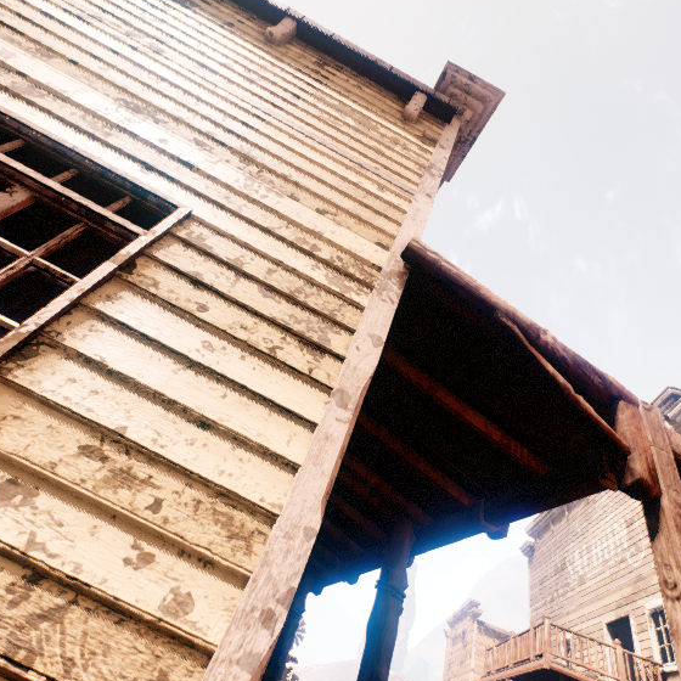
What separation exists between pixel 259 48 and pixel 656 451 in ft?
16.6

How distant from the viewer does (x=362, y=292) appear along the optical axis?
244 cm

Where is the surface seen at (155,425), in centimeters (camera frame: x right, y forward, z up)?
(-73, 152, -33)

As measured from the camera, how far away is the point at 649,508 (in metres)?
2.13

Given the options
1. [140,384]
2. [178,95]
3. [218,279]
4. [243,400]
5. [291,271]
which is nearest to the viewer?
[140,384]

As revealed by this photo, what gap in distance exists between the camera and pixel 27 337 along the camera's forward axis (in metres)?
1.50

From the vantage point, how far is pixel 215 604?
4.15 ft

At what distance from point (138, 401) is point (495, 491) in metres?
3.64

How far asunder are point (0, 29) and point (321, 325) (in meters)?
3.18

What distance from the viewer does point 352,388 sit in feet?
6.37

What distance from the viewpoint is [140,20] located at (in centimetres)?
357

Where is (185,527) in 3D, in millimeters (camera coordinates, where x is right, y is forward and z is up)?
(-541, 1353, -648)

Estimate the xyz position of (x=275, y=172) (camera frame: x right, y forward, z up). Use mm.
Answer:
(-486, 2868, 1251)

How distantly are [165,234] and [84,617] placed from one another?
1718 mm

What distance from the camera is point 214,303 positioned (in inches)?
77.6

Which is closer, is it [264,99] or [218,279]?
[218,279]

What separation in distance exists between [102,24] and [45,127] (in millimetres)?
1740

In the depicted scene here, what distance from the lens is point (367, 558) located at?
19.2ft

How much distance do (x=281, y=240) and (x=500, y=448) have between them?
250 centimetres

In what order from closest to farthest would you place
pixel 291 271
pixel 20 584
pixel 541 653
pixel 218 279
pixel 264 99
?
pixel 20 584, pixel 218 279, pixel 291 271, pixel 264 99, pixel 541 653

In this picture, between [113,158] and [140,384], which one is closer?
[140,384]

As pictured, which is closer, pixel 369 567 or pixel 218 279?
pixel 218 279

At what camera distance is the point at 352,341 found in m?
2.15
